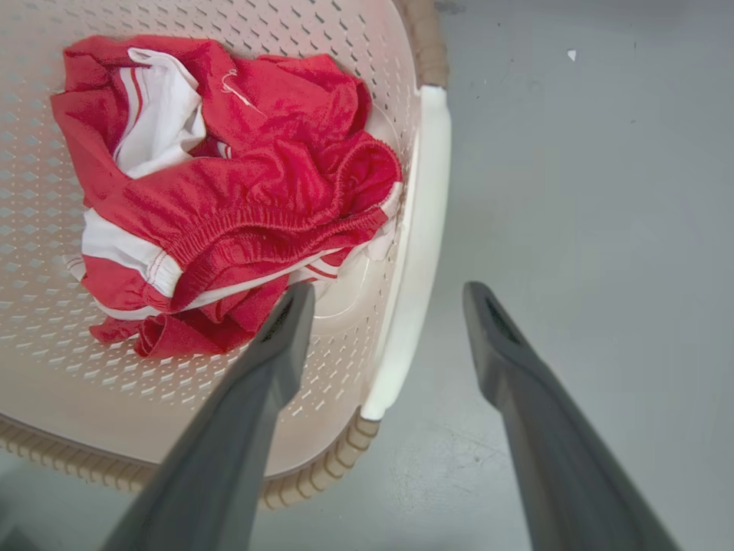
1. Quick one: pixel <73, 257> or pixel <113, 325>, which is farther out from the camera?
Pixel <73, 257>.
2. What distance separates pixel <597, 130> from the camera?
10.4in.
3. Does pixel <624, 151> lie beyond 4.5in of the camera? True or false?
True.
